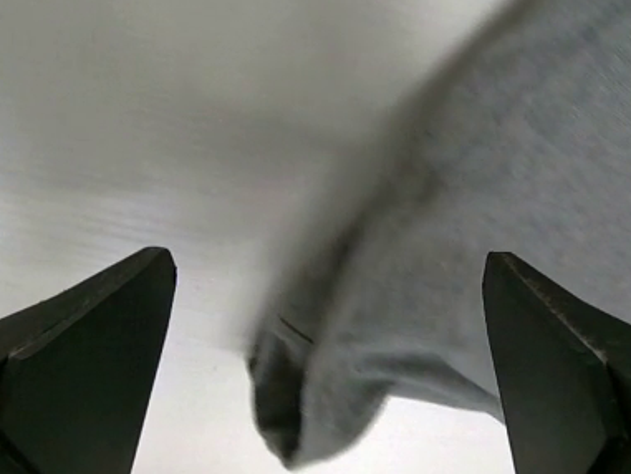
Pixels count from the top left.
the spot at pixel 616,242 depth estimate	19.7 cm.
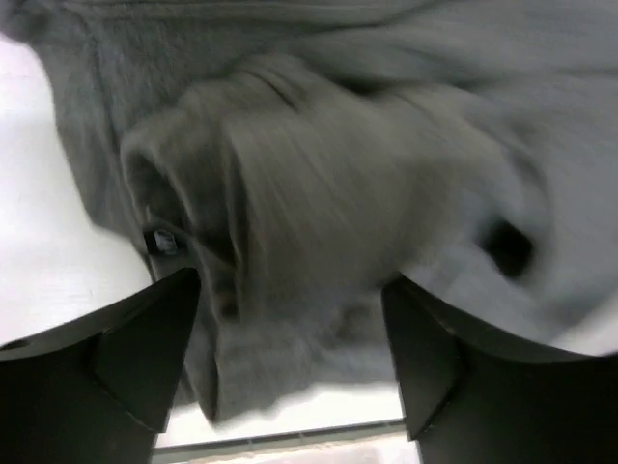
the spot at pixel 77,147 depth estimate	14.6 cm.
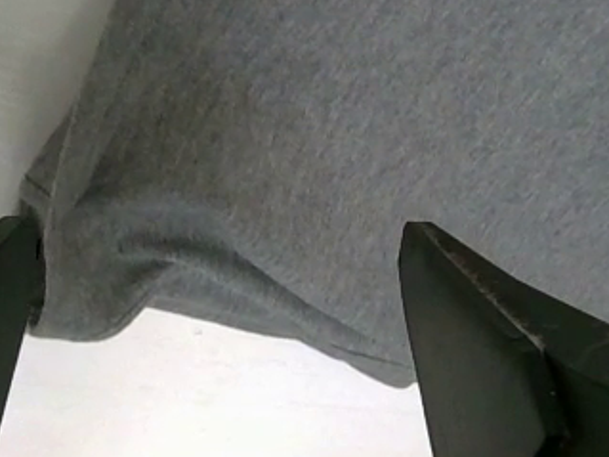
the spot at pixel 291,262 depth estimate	26.3 cm.
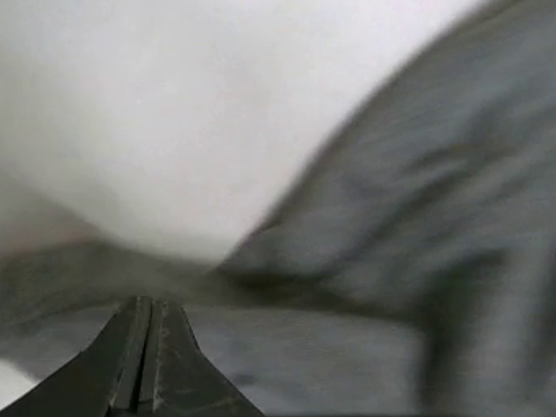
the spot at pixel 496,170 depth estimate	17.9 cm.
